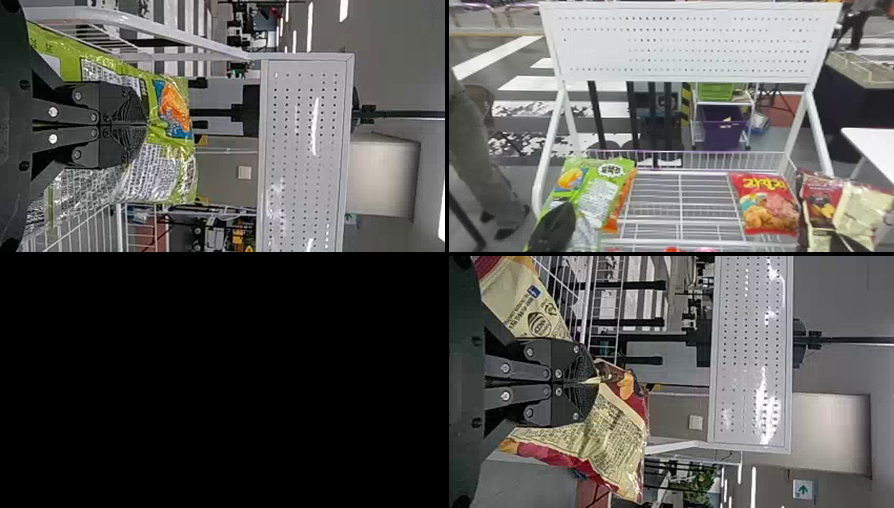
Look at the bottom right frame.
From the camera's viewpoint, the farther of the surface at (726, 312) and the surface at (869, 322) is the surface at (869, 322).
The image puts the surface at (837, 490) at a depth of 2.4 metres.
The surface at (815, 427) is at a depth of 2.1 metres.
Between the surface at (826, 330) and the surface at (728, 312), the one more in the foreground is the surface at (728, 312).
From the lens, the surface at (863, 363) is about 2.1 metres away.
